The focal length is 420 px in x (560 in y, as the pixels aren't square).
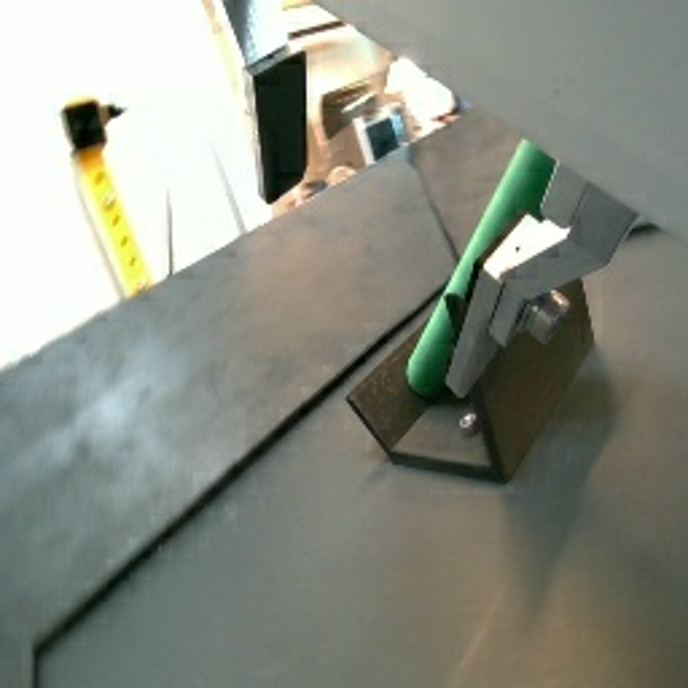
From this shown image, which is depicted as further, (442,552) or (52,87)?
(52,87)

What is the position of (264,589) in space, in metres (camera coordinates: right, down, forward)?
(-0.038, 0.098, 0.226)

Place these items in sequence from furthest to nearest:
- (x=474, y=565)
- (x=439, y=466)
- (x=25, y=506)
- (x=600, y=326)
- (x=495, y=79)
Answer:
(x=25, y=506) > (x=600, y=326) > (x=439, y=466) > (x=474, y=565) > (x=495, y=79)

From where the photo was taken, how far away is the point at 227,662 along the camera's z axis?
19.6 cm

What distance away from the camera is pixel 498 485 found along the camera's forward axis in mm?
205

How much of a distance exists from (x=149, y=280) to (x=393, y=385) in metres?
0.361

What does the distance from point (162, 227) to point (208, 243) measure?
6.2cm

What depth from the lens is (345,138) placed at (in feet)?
9.891

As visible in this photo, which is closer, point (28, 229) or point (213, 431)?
point (213, 431)

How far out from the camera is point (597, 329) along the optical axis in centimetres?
27.7

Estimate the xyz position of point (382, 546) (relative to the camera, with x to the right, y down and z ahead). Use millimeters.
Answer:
(23, 75, 209)

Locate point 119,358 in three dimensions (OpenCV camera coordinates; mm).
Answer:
(-208, 8, 402)

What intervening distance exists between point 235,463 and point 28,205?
1.142 ft

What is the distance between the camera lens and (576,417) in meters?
0.217

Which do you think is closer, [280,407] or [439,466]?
[439,466]

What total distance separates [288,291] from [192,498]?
0.209 meters

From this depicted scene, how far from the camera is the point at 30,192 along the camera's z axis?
18.80 inches

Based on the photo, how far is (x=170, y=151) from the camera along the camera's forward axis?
572 mm

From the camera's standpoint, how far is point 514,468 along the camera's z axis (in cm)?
20.7

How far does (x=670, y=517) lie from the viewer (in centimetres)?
15.0

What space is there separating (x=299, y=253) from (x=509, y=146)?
0.282m

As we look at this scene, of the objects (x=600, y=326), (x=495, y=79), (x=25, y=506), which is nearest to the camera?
(x=495, y=79)

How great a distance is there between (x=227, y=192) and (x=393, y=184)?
0.247m
